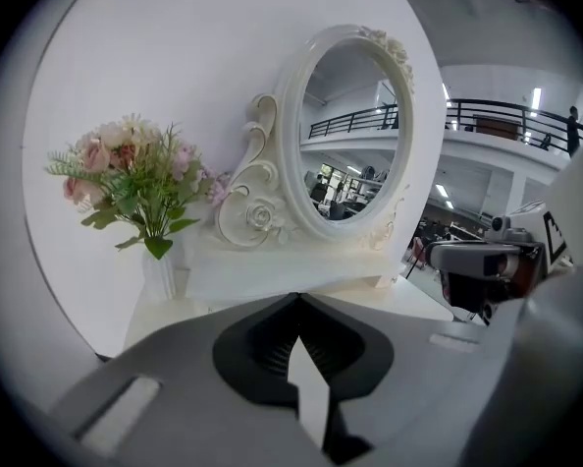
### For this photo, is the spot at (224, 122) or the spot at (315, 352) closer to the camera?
The spot at (315, 352).

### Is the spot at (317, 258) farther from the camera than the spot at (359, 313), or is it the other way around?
The spot at (317, 258).

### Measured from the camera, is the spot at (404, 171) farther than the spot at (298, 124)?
Yes.

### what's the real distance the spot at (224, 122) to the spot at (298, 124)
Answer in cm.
14.4 centimetres.

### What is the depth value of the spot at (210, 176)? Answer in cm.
21.3 centimetres.

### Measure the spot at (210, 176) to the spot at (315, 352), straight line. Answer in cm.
25.9 centimetres.

